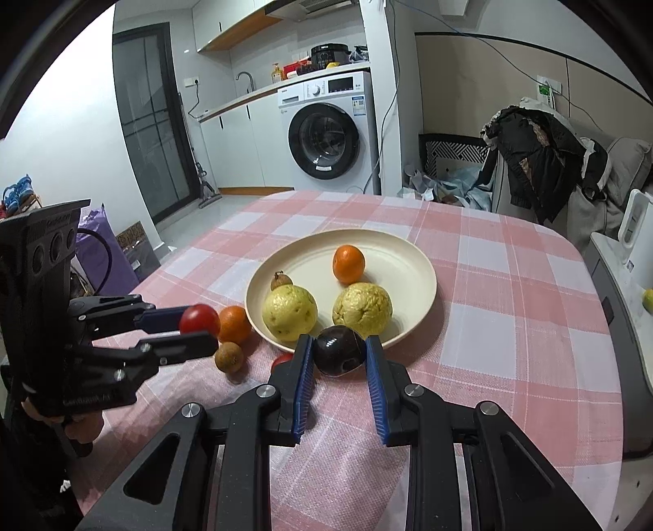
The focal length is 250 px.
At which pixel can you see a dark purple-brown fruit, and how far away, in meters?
[340, 351], 0.111 meters

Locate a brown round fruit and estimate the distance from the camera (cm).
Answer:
(229, 356), 19.7 cm

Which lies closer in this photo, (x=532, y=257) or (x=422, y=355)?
(x=422, y=355)

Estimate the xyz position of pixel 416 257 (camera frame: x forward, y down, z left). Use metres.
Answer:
(0.270, -0.030, -0.089)

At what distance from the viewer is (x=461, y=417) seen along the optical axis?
2.69 inches

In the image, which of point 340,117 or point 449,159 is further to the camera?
point 449,159

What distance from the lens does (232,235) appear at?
1.440 feet

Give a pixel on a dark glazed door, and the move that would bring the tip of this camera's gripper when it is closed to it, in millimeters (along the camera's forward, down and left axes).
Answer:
(151,119), offset (1330, -1575, 1738)

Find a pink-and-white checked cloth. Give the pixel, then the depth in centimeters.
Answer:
[510,311], 21.6 centimeters

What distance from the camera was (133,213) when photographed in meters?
1.16

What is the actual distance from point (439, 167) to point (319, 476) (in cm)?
187.2

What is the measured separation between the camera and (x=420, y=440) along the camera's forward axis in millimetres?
58

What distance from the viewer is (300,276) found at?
0.30 metres

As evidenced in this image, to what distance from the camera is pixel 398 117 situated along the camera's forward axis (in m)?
1.06

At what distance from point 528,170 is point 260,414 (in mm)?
1002

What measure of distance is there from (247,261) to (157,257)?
1517mm

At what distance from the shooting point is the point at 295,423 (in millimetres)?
70

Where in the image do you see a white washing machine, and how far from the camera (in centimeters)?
(327, 131), 142.4 centimeters

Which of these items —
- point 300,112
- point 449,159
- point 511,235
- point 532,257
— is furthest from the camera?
point 449,159

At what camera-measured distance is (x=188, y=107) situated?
1.71 m

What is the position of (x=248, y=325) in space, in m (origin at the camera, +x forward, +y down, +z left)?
(0.227, 0.040, 0.085)
